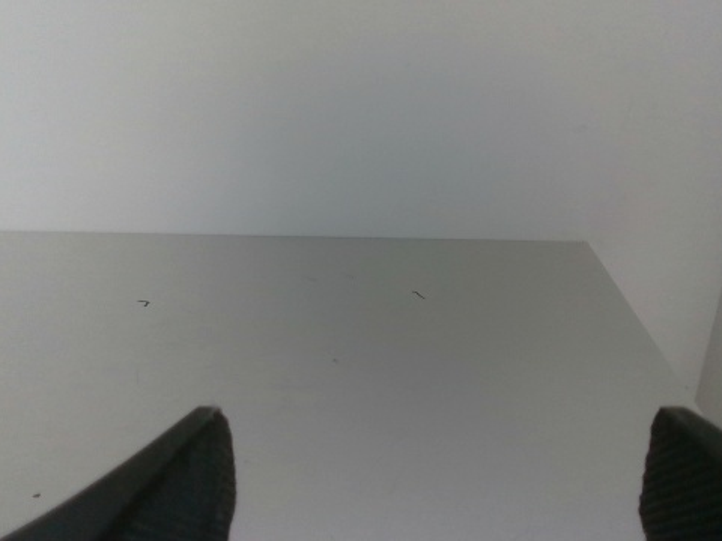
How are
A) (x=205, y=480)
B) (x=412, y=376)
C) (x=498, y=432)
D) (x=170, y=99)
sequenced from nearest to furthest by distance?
(x=205, y=480) → (x=498, y=432) → (x=412, y=376) → (x=170, y=99)

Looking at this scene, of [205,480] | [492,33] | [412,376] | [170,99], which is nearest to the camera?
[205,480]

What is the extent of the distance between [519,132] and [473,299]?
178 millimetres

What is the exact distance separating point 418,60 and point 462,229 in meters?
0.171

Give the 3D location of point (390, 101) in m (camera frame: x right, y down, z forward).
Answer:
(0.027, -0.155, 0.624)

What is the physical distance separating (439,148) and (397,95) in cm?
6.4

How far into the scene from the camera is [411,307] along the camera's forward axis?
21.73 inches

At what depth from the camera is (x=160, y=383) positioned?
459 millimetres

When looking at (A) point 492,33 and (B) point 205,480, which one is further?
(A) point 492,33

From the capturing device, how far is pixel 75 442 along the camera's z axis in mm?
406

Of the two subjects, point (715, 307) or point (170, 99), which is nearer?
point (170, 99)

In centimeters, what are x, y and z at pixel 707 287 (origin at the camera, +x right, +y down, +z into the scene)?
(36.3, 1.8, 69.4)

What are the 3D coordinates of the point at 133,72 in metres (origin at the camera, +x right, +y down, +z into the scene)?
(-0.202, -0.176, 0.624)

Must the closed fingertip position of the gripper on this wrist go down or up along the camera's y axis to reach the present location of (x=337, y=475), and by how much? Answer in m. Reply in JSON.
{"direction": "down", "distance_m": 0.081}

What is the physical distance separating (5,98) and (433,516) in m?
0.540

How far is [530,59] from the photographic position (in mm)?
600

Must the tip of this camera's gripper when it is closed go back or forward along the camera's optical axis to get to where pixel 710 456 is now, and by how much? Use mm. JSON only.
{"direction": "back", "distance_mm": 25}

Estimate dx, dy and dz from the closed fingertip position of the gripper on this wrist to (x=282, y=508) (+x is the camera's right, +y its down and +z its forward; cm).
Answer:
(-5.5, 9.1, 23.7)

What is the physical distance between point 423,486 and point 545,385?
0.130 meters

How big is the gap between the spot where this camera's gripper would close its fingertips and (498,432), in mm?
305

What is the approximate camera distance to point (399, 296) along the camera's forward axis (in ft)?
1.864

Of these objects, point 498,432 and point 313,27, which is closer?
point 498,432

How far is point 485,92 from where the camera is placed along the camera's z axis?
0.615 m

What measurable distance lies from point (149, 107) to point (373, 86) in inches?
8.09

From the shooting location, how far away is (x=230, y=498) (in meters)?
0.118

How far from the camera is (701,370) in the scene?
735 millimetres

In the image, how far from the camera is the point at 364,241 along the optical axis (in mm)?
678
